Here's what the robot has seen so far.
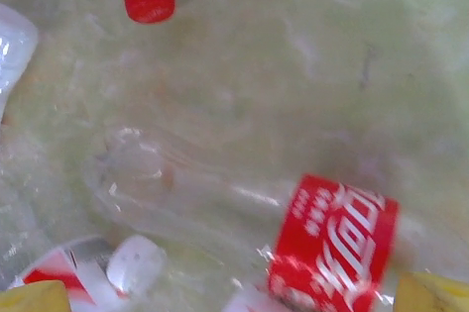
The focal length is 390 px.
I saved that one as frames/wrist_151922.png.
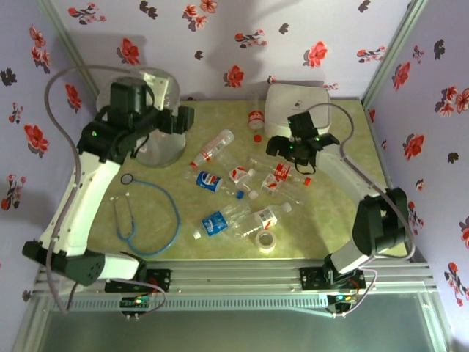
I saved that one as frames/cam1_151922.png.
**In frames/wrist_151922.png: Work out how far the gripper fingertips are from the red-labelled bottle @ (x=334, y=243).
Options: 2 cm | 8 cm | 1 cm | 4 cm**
8 cm

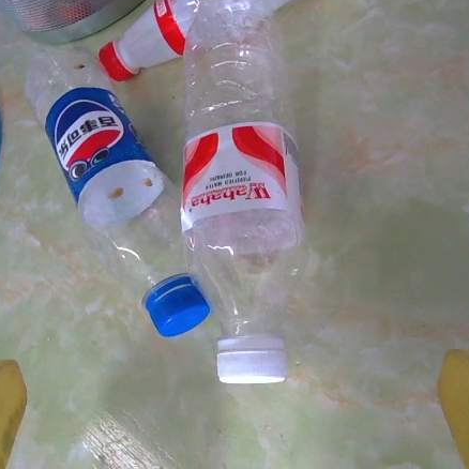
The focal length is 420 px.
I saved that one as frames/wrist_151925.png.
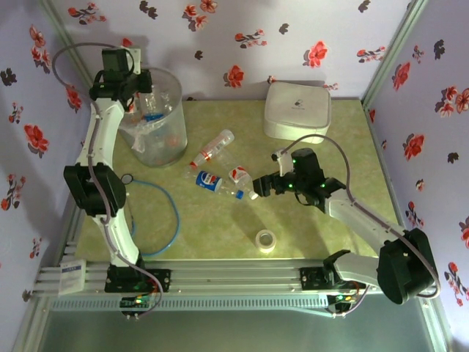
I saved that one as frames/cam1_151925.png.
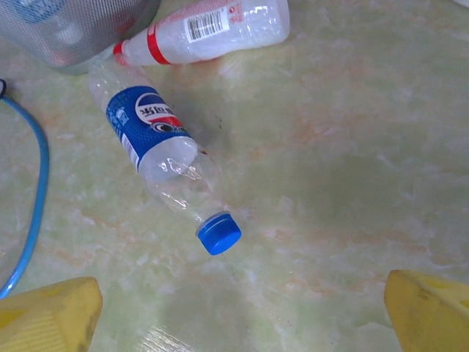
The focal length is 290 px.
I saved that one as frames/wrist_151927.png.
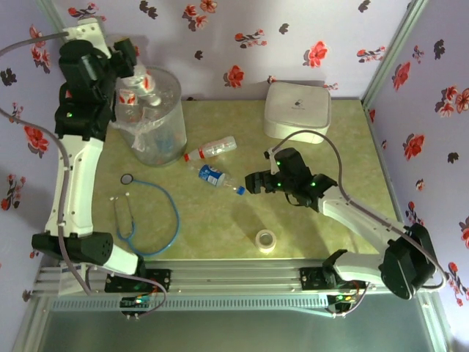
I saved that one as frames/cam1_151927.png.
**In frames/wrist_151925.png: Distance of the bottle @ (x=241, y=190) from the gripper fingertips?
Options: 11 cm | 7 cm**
11 cm

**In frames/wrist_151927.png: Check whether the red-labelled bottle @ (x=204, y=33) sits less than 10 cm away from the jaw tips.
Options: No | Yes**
No

